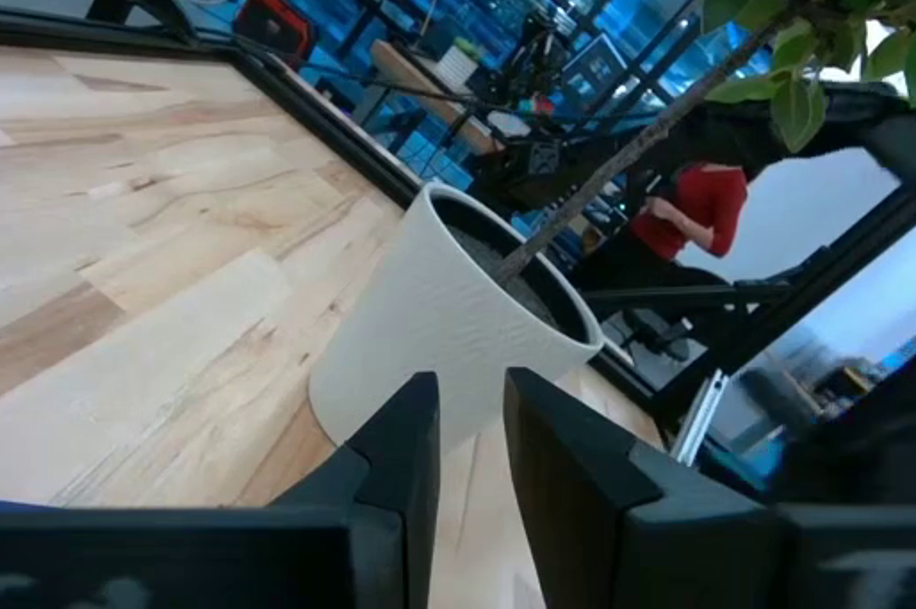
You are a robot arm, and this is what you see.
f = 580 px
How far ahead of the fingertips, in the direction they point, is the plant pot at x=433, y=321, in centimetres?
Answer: 16.4
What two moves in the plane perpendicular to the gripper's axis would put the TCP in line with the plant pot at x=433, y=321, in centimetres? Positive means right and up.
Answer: (-0.3, -5.3)
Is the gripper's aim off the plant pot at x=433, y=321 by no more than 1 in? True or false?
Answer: False.
